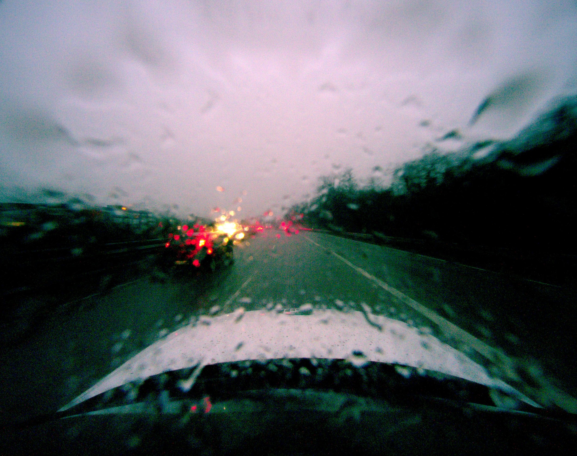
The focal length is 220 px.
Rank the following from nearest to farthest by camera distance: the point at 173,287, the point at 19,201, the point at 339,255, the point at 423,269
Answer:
the point at 173,287 → the point at 423,269 → the point at 339,255 → the point at 19,201

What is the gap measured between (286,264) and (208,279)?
341 cm

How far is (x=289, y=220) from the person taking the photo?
74276mm

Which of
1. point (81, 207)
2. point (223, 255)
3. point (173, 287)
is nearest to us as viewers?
point (173, 287)

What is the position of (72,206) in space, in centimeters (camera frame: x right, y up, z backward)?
(-2611, 233, -2555)

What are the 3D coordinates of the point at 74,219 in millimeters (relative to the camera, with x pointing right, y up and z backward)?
(-25326, 815, -25065)

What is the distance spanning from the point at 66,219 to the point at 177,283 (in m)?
29.9

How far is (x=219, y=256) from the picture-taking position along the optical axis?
8709mm

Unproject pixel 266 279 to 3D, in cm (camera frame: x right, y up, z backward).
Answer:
(-78, -158, -653)

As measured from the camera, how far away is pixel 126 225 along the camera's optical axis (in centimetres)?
3233

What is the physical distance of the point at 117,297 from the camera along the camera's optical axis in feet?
17.4

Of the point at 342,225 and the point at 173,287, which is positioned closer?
the point at 173,287

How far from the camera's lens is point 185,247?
6.11m

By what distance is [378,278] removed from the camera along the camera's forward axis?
6333mm

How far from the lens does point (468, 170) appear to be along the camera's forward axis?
1441cm

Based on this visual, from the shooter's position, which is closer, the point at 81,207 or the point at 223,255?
the point at 223,255

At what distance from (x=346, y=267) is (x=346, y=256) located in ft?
9.49

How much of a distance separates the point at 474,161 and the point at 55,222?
38625 mm

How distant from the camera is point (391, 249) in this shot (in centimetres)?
1461

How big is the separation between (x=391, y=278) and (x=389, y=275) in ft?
1.11

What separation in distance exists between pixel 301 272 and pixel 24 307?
6573 millimetres

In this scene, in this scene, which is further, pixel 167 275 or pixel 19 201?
pixel 19 201

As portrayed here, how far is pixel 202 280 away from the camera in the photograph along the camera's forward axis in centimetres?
652
